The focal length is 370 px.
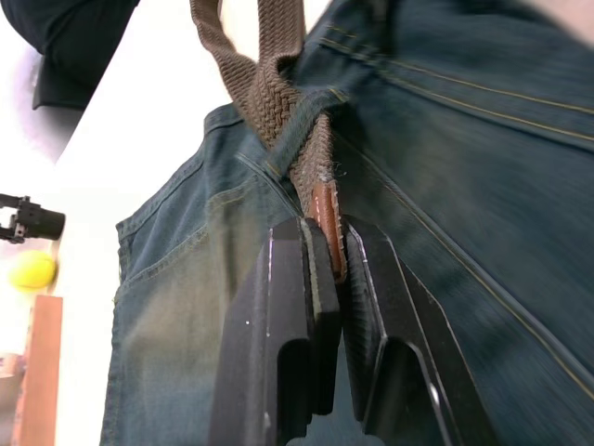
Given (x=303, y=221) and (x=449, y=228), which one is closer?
(x=303, y=221)

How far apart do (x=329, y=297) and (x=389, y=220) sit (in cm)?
10.3

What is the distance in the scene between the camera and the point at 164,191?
340 mm

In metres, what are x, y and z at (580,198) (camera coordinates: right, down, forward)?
(0.092, -0.007, 0.115)

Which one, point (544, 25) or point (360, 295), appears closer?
point (360, 295)

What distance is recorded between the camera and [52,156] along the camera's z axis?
2.702ft

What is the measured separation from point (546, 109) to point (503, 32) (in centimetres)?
4.0

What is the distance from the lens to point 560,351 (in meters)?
0.110

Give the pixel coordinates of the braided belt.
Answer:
[277, 56]

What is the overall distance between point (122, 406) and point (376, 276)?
0.999 feet

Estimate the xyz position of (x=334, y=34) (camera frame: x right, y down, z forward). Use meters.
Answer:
(0.023, -0.103, 0.200)

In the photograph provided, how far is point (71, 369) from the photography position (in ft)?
1.445

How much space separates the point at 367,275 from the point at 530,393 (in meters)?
0.087

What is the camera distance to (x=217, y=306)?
0.235 m

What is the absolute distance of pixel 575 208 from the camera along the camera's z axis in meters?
0.115

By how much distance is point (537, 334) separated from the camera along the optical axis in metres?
0.114

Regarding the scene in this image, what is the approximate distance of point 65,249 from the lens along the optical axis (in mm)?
589

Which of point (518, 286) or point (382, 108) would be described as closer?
point (518, 286)
